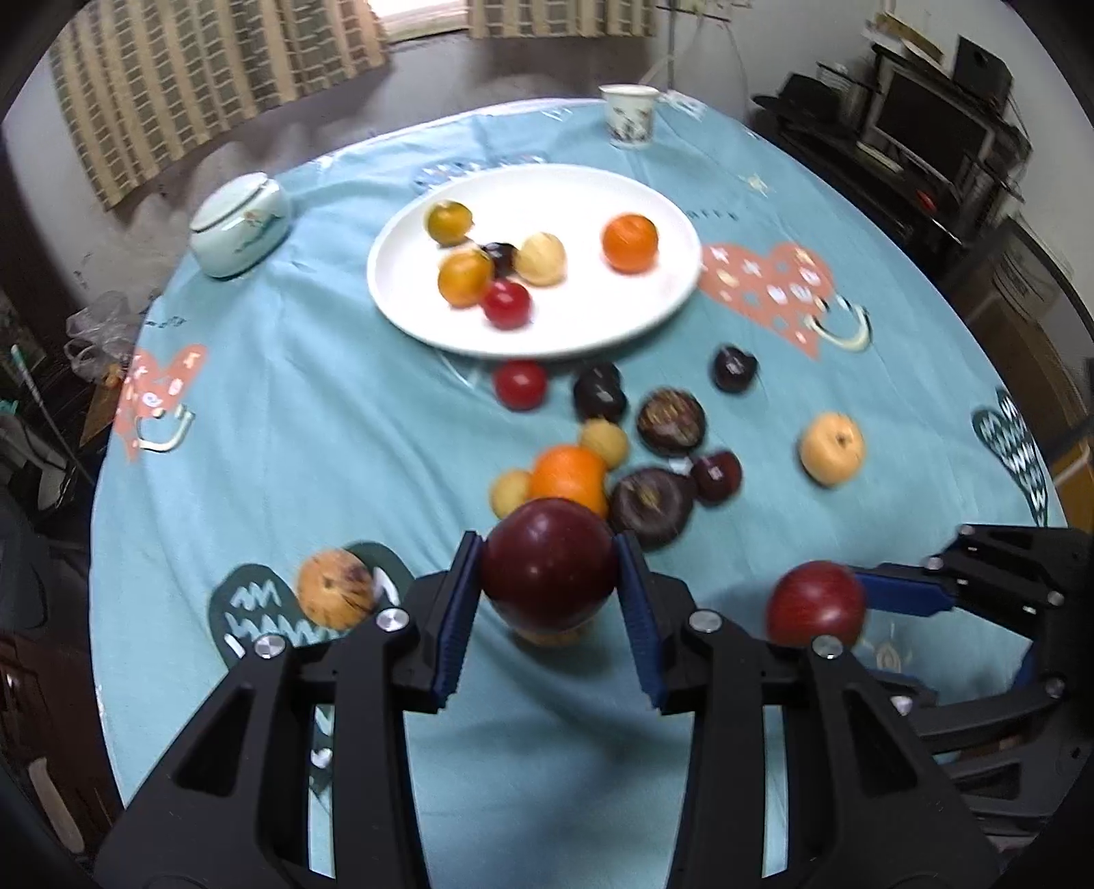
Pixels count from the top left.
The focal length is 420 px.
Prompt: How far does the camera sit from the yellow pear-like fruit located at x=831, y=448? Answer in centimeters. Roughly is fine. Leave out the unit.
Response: 20

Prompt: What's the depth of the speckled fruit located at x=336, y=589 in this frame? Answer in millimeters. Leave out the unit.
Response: 174

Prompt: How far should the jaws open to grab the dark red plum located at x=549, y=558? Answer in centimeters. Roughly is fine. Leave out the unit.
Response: 4

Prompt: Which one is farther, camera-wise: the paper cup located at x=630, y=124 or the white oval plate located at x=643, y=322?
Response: paper cup

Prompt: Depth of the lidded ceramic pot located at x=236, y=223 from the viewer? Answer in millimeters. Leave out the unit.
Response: 313

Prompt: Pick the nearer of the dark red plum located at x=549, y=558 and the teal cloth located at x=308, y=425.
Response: dark red plum

